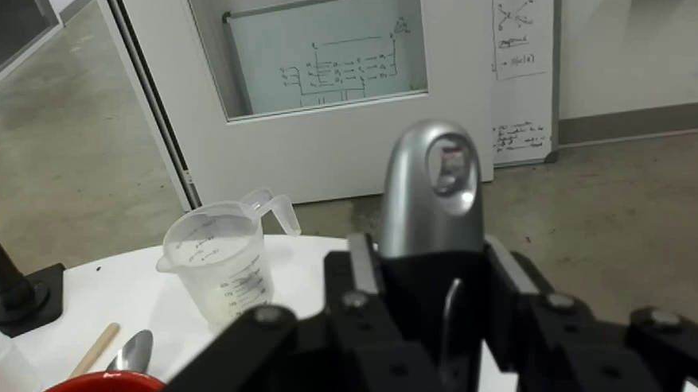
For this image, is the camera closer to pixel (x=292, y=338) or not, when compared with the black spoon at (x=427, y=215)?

yep

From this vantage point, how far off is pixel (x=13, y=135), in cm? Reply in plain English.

From the lens, pixel (x=13, y=135) is about 289.3 centimetres away.

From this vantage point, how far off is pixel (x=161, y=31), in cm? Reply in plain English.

The range from the camera to pixel (x=161, y=31) is 162.2 centimetres.

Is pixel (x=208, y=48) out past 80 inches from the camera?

nope

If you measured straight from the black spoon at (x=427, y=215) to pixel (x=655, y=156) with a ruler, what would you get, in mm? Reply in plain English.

Measured in 3D, the distance from the black spoon at (x=427, y=215) to pixel (x=655, y=156) is 1976 millimetres.

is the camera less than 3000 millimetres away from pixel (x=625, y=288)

yep

